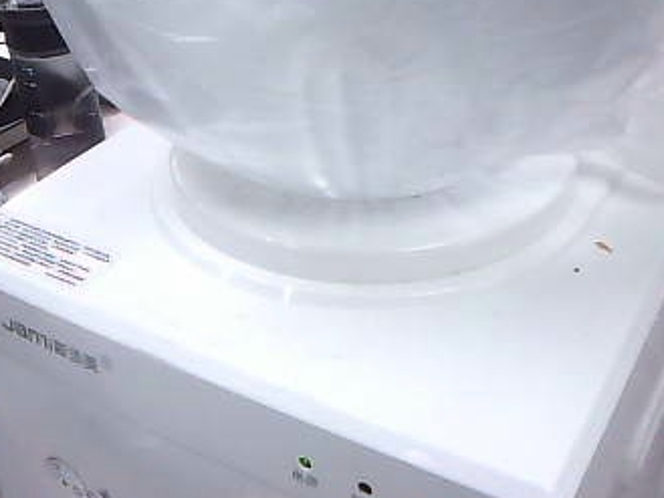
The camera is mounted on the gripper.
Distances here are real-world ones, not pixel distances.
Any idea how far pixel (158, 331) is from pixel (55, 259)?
About 2.9 inches, straight-line.

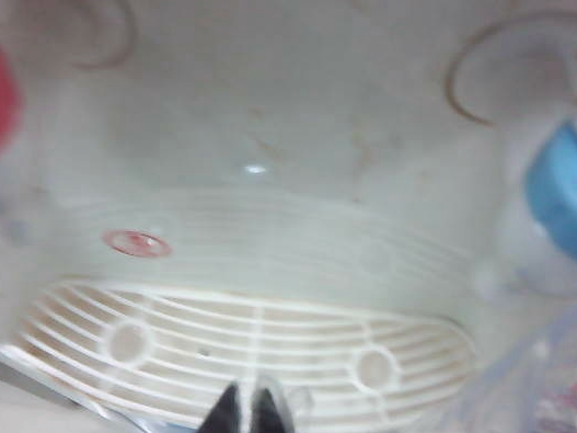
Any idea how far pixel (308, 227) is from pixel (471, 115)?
About 3.1 inches, straight-line.

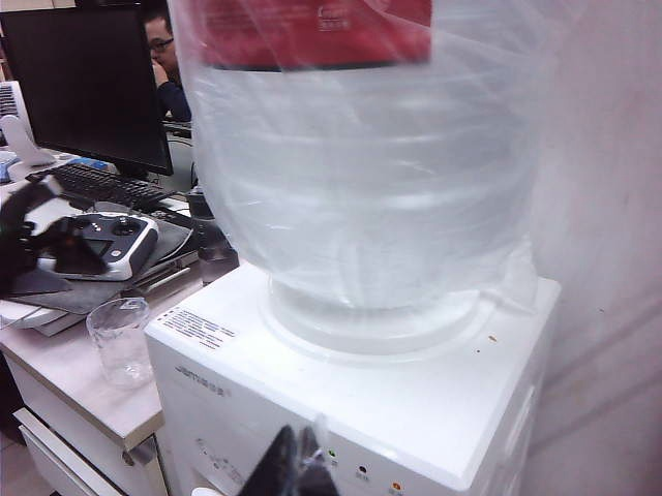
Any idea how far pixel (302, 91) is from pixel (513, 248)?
About 7.9 inches, straight-line.

